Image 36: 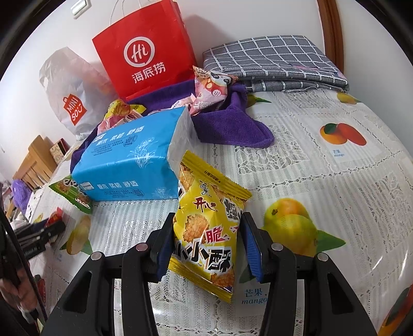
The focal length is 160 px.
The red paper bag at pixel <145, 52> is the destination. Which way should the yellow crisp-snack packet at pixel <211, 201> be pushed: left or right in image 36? Left.
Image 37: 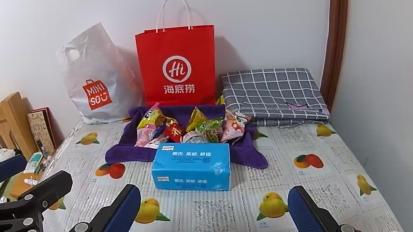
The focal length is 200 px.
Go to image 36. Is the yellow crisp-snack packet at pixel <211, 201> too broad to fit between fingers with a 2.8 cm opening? Yes.
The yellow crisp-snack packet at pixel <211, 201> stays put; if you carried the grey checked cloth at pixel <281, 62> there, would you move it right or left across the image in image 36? Left.
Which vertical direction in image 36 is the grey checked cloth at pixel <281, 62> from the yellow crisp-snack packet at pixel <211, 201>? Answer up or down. Up.
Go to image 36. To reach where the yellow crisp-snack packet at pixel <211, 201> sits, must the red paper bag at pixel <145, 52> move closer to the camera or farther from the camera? Closer.
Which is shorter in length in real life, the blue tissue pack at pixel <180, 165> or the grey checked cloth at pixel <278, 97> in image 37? The blue tissue pack.
